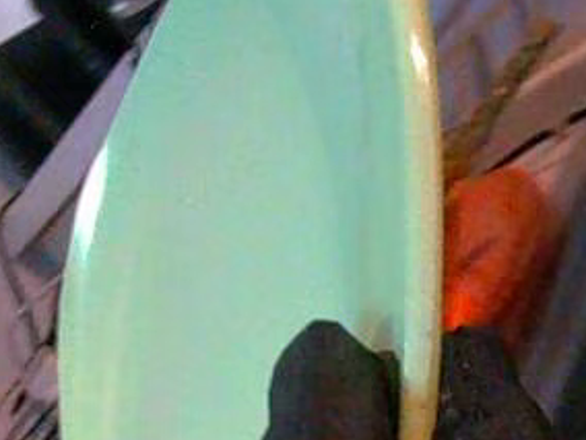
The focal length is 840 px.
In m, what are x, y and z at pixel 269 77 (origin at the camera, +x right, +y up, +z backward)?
(-0.005, 0.028, -0.170)

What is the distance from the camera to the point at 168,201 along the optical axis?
220 mm

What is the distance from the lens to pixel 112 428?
0.228 m

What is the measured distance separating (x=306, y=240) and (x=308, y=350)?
0.226 ft

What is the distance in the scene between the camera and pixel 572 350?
1.018 ft

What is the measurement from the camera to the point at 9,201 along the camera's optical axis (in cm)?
87.0

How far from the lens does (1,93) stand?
2.740 feet

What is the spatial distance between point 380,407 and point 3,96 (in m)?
0.824

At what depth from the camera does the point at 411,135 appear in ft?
0.278

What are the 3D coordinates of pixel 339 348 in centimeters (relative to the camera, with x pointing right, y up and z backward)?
(0.5, -1.3, -8.2)

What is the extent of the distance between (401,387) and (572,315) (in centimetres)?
27.0

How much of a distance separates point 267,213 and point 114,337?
0.285 ft

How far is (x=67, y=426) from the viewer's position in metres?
0.242

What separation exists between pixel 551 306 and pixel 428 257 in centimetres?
27.9

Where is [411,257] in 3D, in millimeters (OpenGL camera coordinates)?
(12, -4, -82)

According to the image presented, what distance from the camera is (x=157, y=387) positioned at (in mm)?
213

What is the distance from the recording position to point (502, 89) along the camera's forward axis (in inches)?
14.15

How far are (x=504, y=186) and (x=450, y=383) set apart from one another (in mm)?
350
